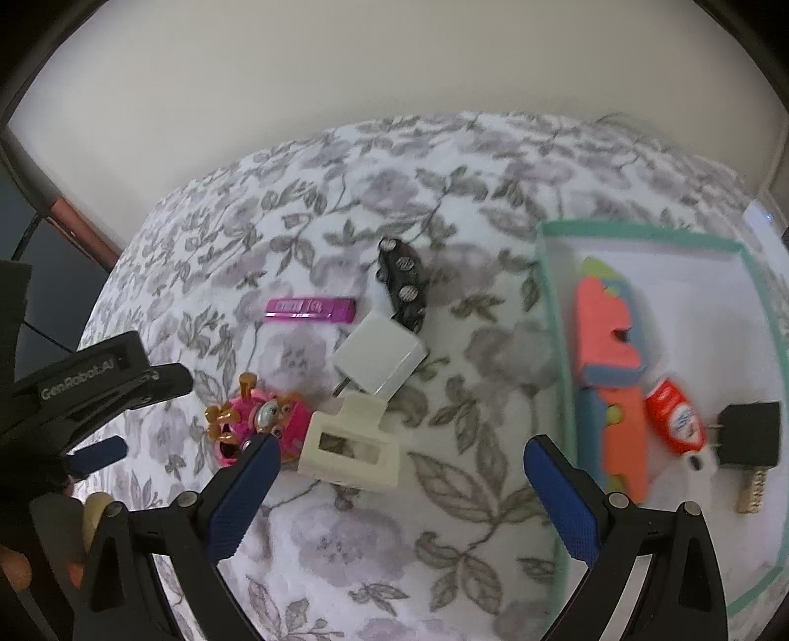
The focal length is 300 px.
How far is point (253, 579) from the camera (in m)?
0.15
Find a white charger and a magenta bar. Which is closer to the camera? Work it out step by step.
White charger: pixel (379, 357), depth ≈ 16.9 cm
Magenta bar: pixel (311, 309), depth ≈ 21.5 cm
Comparison: 16.9 < 21.5
Closer: white charger
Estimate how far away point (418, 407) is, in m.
0.18
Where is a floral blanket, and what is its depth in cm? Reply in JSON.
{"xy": [444, 542], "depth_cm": 14.2}
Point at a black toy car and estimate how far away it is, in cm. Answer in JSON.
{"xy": [402, 288], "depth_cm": 17.6}
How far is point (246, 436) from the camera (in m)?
0.17
